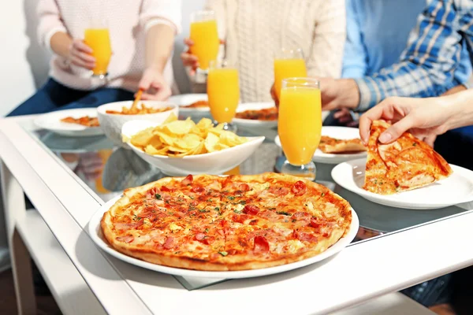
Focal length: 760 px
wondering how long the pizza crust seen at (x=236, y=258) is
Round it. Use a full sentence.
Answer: The true length of the pizza crust seen at (x=236, y=258), not its pixel size, is 0.29 m.
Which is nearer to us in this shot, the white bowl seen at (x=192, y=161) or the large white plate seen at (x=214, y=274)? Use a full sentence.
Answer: Between the large white plate seen at (x=214, y=274) and the white bowl seen at (x=192, y=161), the nearer to the camera turns out to be the large white plate.
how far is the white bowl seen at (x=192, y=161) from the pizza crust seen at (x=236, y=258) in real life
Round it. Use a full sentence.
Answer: The estimated distance from the white bowl seen at (x=192, y=161) to the pizza crust seen at (x=236, y=258) is 0.38 m.
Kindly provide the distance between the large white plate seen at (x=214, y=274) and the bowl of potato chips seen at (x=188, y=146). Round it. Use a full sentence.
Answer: The distance separating the large white plate seen at (x=214, y=274) and the bowl of potato chips seen at (x=188, y=146) is roughly 0.41 m.
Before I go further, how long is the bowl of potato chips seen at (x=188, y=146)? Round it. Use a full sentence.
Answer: Based on the photo, the length of the bowl of potato chips seen at (x=188, y=146) is estimated at 0.22 m.
